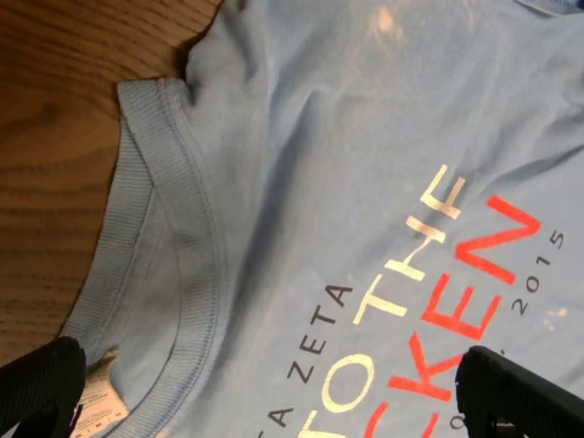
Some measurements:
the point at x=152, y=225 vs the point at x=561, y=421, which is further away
The point at x=152, y=225.
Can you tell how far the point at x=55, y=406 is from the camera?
Approx. 81 mm.
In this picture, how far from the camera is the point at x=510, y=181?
Approx. 230 mm.
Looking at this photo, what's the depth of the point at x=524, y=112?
Approx. 220 mm.
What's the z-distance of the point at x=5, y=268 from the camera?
Approx. 147 mm.
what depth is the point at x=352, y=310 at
Approx. 213 mm.
